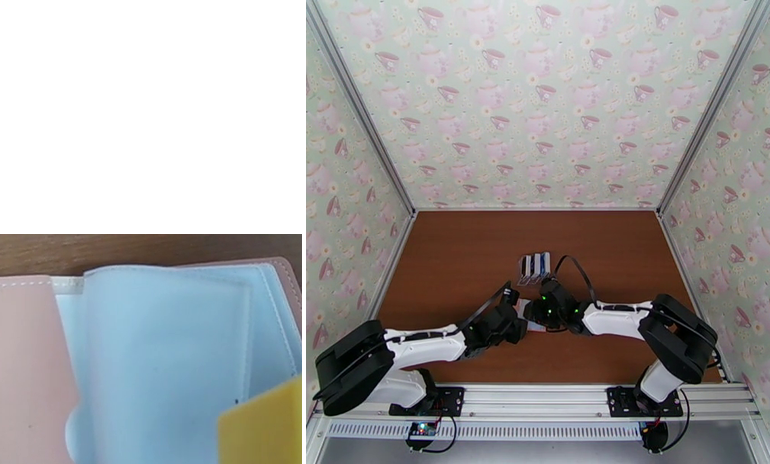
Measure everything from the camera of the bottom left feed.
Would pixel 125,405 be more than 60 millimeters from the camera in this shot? yes
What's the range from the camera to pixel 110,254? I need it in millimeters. From where the picture was taken, pixel 110,254 is about 133 millimeters away.
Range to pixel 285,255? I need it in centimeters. From the lens, pixel 285,255 is about 15.8 centimeters away.
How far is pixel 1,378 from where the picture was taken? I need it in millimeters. From the lens, pixel 1,378 is about 110 millimeters away.
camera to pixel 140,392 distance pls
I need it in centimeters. The range from the camera to pixel 140,392 is 11.2 centimeters.
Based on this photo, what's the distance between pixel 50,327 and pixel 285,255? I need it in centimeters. The actual distance between pixel 50,327 and pixel 285,255 is close to 10.5 centimeters.
